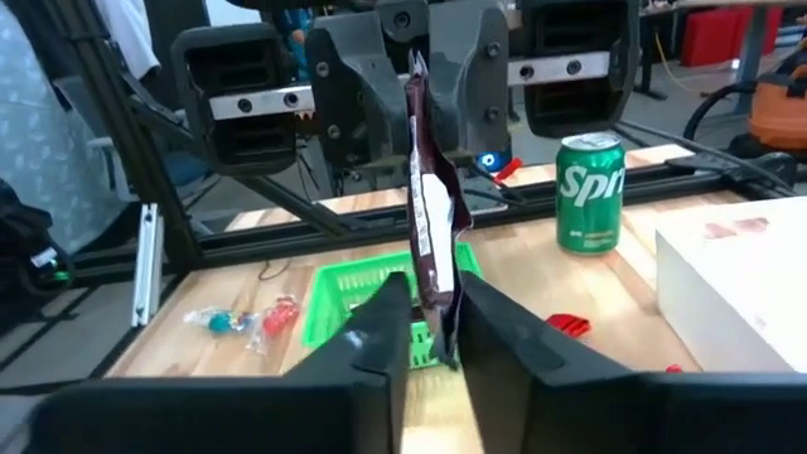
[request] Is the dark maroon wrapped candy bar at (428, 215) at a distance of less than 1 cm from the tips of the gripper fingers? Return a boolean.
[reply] false
